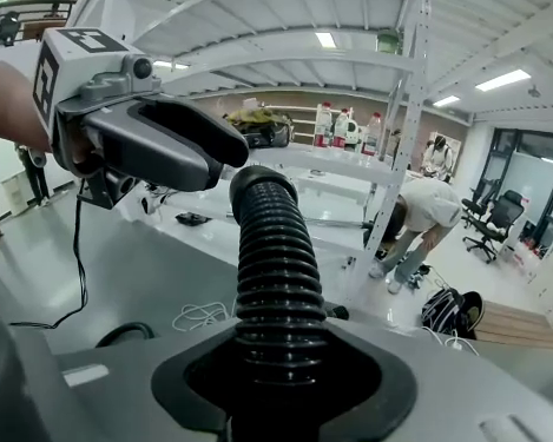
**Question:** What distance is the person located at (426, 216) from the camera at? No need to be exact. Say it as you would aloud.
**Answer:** one hundred one centimetres

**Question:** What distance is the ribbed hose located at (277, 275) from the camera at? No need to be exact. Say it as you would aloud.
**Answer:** eight centimetres

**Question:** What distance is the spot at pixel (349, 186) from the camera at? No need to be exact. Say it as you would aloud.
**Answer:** one hundred thirty-two centimetres

